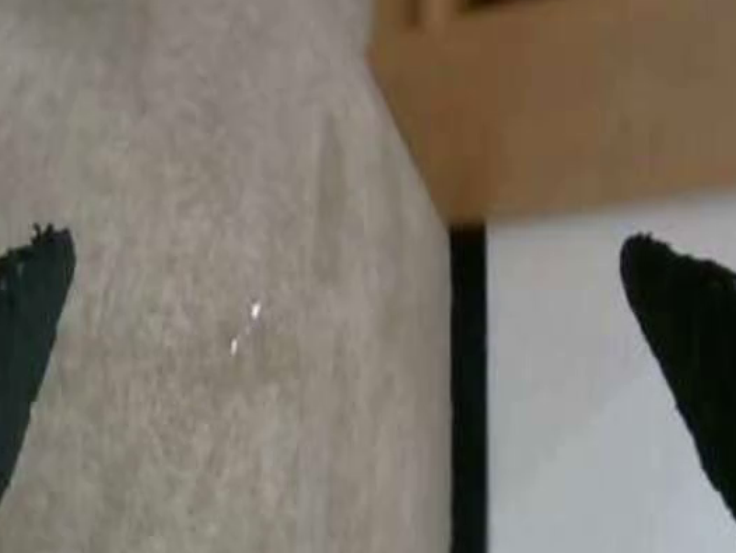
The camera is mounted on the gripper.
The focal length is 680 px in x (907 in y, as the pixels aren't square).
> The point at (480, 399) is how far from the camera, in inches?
About 33.3 inches.
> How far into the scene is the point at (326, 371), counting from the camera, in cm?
About 52.6 centimetres.
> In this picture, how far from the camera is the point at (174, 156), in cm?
About 38.1 centimetres.
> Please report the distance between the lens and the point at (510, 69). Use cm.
About 70.3 centimetres.
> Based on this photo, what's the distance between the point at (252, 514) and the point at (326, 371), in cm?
About 13.7 centimetres.
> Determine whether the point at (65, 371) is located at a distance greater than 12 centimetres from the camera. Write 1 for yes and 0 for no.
1
